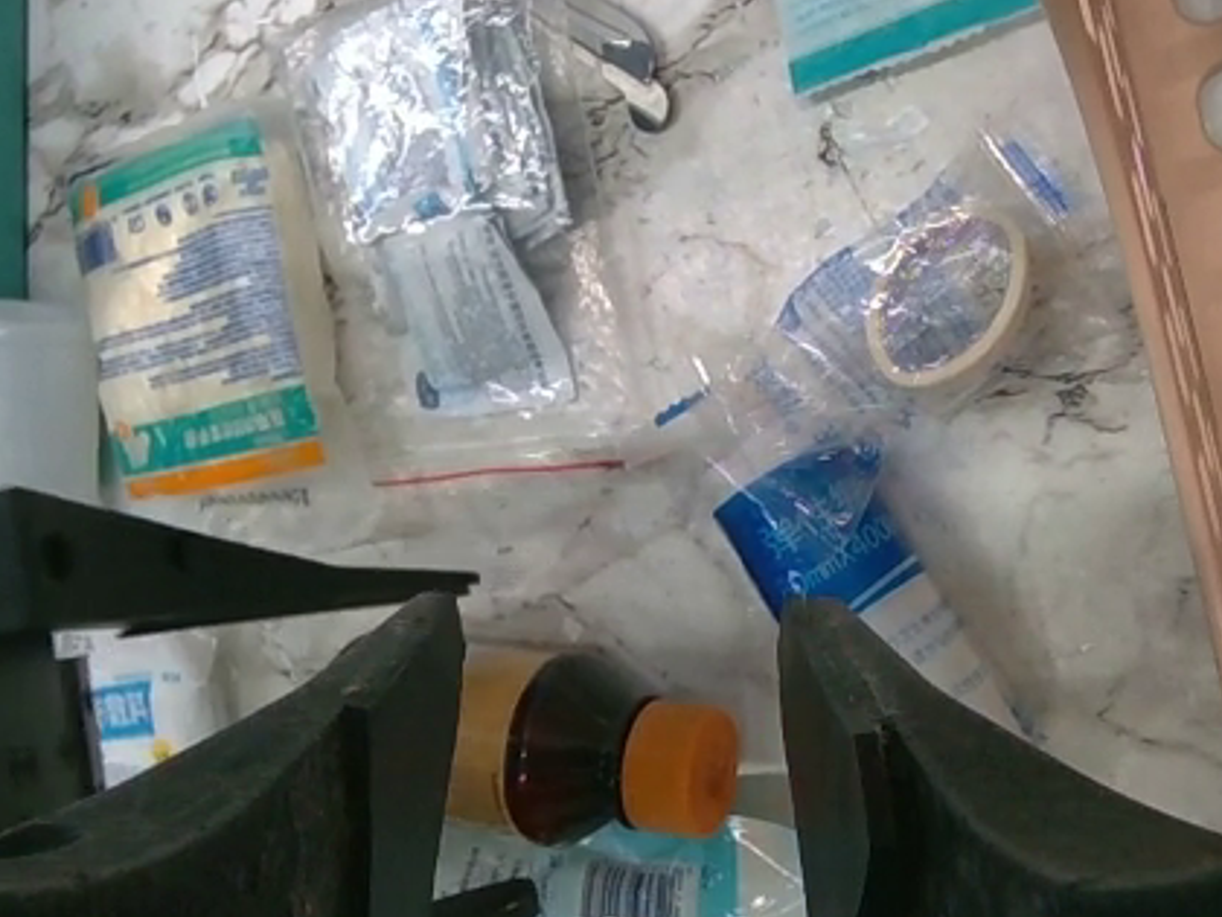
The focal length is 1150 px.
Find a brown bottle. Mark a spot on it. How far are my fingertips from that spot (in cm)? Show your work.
Where the fingertips would meet: at (619, 618), depth ≈ 14.9 cm
Brown bottle: at (571, 749), depth ≈ 25.0 cm
Ahead = object depth - fingertip depth = 25.0 - 14.9 = 10.1 cm
Right of the fingertips ≈ -1.5 cm
Down from the fingertips ≈ 4.1 cm
Distance = √(ahead² + right² + down²) = √(10.1² + (-1.5)² + 4.1²) = 11.0 cm
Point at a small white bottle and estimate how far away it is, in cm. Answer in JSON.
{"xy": [10, 362], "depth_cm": 31.6}
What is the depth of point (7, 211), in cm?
34.8
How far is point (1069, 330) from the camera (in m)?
0.225
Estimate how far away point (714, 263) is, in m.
0.257
